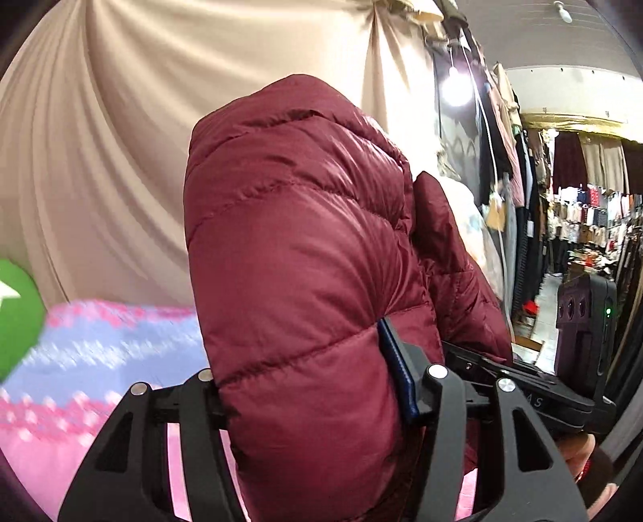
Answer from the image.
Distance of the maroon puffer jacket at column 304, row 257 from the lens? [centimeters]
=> 8.9
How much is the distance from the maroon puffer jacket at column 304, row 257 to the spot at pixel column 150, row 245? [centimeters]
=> 54.9
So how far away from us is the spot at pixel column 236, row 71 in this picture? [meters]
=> 0.413
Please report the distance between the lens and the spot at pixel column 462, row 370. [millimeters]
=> 139
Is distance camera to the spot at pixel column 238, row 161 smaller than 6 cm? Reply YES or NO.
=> NO
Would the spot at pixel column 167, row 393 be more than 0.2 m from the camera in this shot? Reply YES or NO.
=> NO
